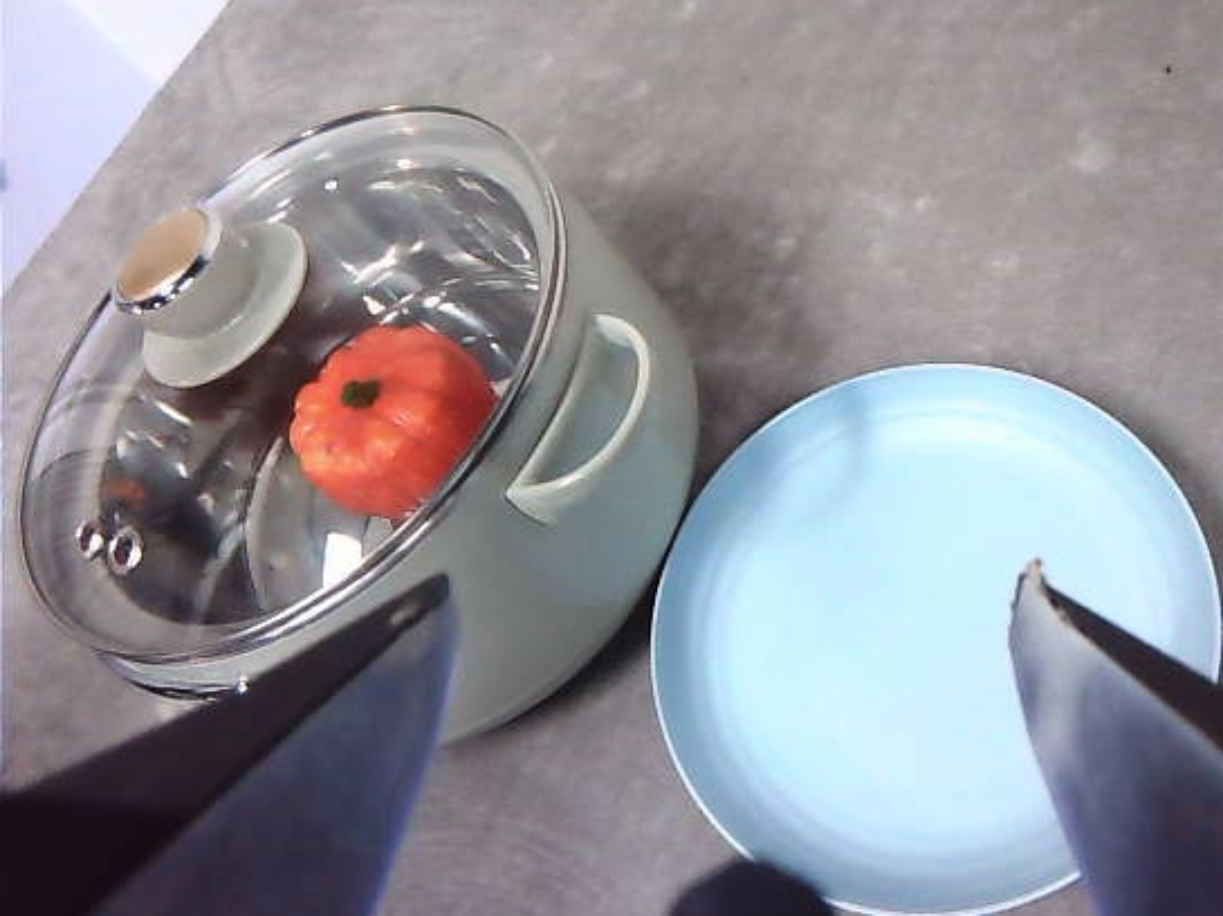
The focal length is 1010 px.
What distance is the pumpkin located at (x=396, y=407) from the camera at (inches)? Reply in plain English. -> The camera sees the pumpkin located at (x=396, y=407) at a depth of 15.3 inches.
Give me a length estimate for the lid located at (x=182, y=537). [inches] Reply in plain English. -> The actual length of the lid located at (x=182, y=537) is close to 9.1 inches.
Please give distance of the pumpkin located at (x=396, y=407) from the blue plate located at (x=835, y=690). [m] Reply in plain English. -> The direct distance between the pumpkin located at (x=396, y=407) and the blue plate located at (x=835, y=690) works out to 0.198 metres.
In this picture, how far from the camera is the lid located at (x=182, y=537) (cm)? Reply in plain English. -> Relative to the camera, the lid located at (x=182, y=537) sits at a depth of 40.8 centimetres.
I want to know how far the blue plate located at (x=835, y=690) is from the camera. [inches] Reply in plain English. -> The distance between the lens and the blue plate located at (x=835, y=690) is 14.8 inches.
